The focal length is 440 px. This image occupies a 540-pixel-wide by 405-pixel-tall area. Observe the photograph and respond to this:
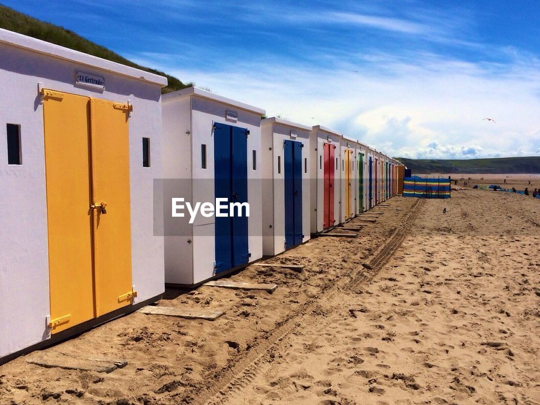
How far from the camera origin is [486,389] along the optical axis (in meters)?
3.76

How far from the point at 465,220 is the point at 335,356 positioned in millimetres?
13621

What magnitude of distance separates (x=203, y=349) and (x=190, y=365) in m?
0.39

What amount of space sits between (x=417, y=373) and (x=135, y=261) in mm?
3416

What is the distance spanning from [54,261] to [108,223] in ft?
2.61

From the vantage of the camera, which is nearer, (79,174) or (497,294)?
(79,174)

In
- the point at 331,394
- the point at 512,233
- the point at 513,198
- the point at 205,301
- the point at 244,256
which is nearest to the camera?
the point at 331,394

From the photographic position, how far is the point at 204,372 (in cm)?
395

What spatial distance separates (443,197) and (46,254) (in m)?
28.0

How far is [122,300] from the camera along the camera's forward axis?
17.1 feet

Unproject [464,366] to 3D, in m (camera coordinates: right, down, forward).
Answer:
(1.83, 1.55, 4.20)

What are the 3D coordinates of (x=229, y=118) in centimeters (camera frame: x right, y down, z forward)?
(-69, -143, 747)

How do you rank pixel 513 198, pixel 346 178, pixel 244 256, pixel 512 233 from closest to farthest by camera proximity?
pixel 244 256, pixel 512 233, pixel 346 178, pixel 513 198

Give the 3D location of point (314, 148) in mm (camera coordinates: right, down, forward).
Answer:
(1155, -1408, 11672)

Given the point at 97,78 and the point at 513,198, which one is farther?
the point at 513,198

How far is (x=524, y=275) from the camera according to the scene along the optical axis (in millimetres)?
7743

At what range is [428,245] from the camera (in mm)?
10906

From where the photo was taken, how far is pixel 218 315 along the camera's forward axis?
5.41m

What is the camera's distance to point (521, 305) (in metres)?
6.13

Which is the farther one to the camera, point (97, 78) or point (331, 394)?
point (97, 78)

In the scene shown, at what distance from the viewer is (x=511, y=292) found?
22.2 feet

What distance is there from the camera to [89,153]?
4.66 metres

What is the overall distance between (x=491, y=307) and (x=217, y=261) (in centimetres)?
406
